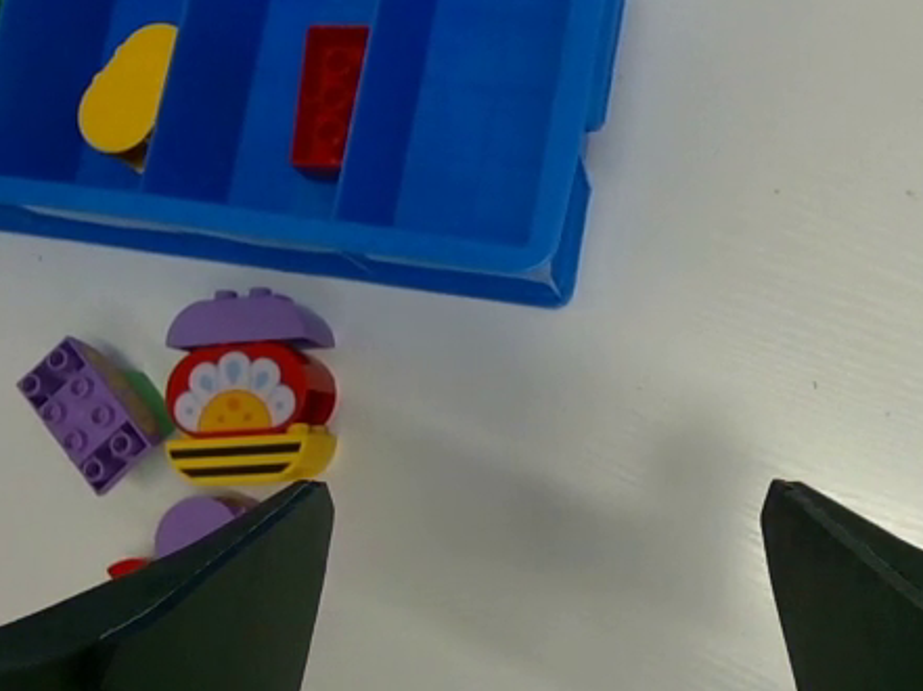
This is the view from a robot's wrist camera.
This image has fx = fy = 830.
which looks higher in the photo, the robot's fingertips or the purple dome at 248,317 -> The purple dome at 248,317
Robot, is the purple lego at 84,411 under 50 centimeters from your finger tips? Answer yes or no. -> Yes
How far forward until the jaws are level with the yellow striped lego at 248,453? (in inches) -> Approximately 4.7 inches
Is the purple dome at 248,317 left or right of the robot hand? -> Left
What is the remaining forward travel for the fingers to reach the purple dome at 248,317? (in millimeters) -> Approximately 166 millimeters
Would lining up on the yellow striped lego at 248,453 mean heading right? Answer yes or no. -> No
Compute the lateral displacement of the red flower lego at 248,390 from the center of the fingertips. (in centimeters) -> 12.5 centimeters to the left
